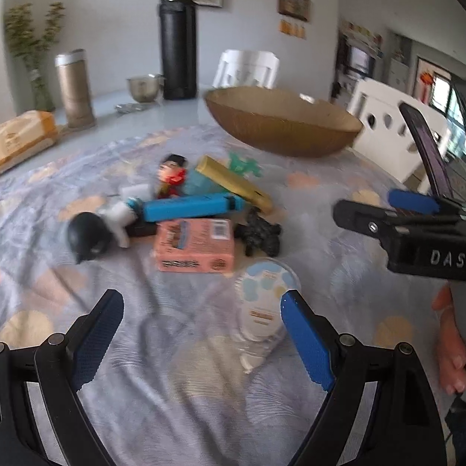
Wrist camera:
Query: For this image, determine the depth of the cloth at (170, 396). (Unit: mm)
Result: 104 mm.
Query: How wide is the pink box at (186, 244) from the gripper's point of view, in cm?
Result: 5.8 cm.
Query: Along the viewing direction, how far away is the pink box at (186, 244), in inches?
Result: 6.4 in.
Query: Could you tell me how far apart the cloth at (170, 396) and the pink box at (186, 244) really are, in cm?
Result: 10.2 cm.
